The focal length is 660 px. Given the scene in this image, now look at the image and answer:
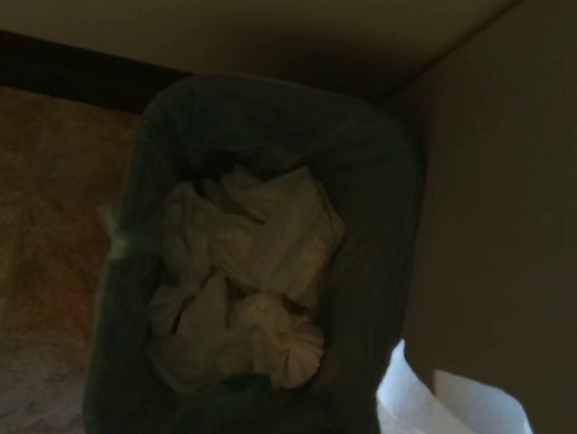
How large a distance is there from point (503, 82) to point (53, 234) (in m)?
0.642

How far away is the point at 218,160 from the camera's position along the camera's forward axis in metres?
0.746

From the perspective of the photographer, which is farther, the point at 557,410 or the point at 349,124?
the point at 349,124

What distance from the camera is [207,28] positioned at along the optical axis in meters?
0.668

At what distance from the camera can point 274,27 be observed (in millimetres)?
633

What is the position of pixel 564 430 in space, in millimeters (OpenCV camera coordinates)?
(153, 118, 368)

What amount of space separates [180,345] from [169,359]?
0.022 m

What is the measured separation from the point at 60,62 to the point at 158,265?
334 mm

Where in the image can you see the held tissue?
(447, 430)

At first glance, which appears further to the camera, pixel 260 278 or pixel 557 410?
pixel 260 278

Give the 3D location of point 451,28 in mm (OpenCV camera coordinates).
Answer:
(135, -156, 559)

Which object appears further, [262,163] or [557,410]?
[262,163]

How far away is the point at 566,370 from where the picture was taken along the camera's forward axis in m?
0.374

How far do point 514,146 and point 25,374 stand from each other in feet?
2.330

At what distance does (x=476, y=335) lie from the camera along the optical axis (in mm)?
475

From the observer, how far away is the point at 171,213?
2.367ft

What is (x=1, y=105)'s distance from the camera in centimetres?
90.2

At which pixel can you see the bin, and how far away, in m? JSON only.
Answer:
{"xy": [381, 188], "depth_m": 0.652}

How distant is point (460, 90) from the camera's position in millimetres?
559
